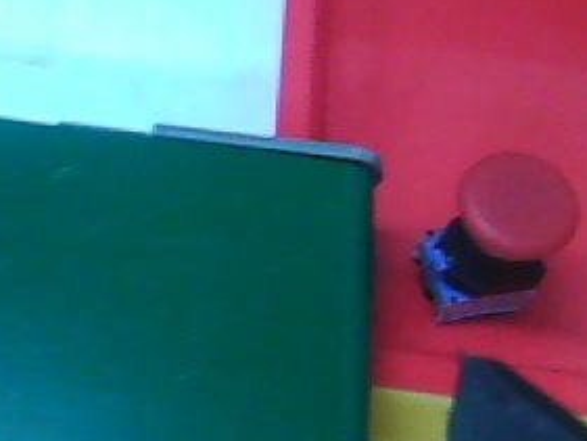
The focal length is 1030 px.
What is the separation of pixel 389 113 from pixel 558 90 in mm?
74

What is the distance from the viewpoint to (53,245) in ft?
1.072

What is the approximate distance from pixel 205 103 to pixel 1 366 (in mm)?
168

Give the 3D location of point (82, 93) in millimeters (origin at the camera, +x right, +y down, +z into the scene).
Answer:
(-89, -54, 430)

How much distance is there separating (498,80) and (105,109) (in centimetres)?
17.0

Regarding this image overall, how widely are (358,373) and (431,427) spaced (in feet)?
0.215

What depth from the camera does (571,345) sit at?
412 mm

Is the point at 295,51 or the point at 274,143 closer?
the point at 274,143

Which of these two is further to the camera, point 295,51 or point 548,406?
point 295,51

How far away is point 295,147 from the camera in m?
0.353

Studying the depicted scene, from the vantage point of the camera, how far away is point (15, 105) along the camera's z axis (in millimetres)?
421

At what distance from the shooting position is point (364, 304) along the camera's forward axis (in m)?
0.338

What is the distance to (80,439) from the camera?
30.4 centimetres

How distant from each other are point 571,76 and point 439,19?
6.0 centimetres

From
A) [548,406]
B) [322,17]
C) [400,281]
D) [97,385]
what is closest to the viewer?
[548,406]

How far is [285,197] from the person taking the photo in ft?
1.133

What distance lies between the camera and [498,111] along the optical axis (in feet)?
1.487

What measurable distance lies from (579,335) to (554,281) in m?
0.022

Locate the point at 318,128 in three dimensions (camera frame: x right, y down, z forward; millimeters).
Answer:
(10, -37, 423)

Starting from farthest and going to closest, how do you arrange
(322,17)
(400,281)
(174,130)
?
(322,17), (400,281), (174,130)

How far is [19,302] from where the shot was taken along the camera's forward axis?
31.7cm

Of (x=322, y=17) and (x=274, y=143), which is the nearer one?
(x=274, y=143)

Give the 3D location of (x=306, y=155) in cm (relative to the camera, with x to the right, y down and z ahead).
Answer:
(0.4, -2.2, 35.3)
